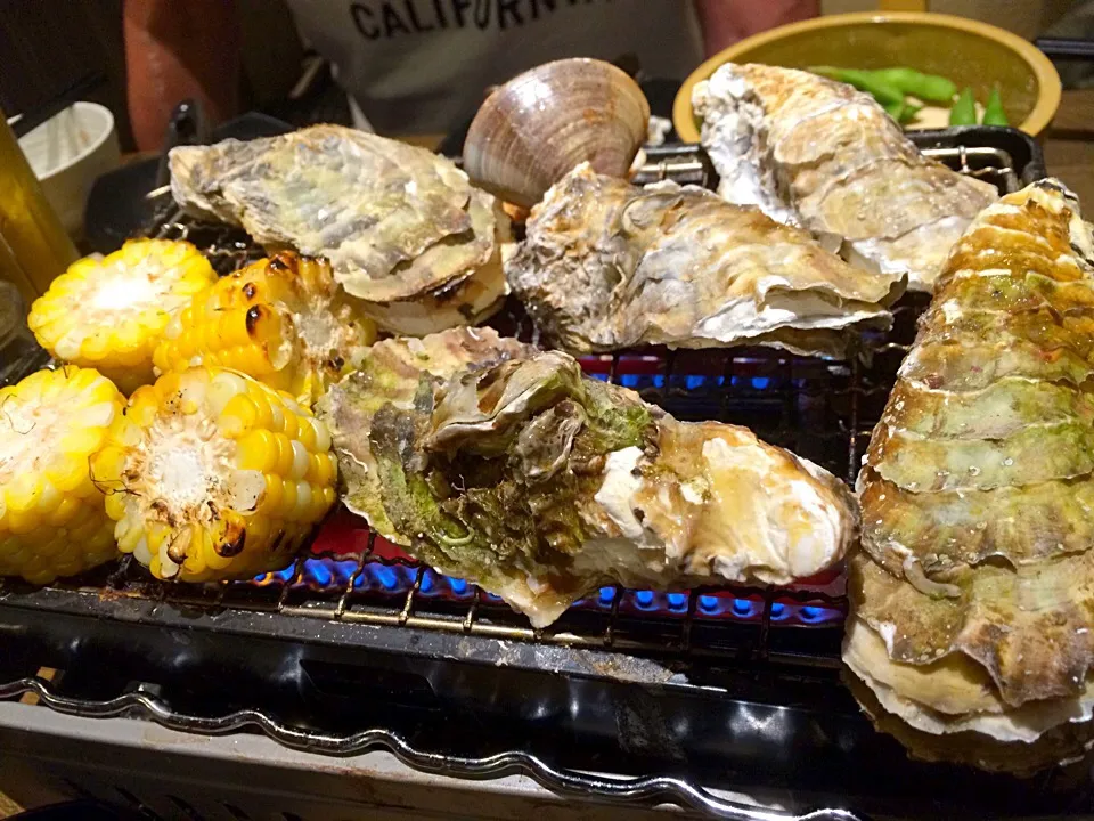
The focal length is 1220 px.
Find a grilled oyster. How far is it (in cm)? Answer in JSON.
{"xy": [569, 480], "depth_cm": 27.8}
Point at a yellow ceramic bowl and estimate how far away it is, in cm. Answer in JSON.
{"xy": [901, 49], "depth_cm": 50.5}
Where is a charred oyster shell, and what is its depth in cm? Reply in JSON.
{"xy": [684, 273], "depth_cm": 33.2}
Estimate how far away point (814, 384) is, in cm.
35.9
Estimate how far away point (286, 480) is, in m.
0.318
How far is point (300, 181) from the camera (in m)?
0.398
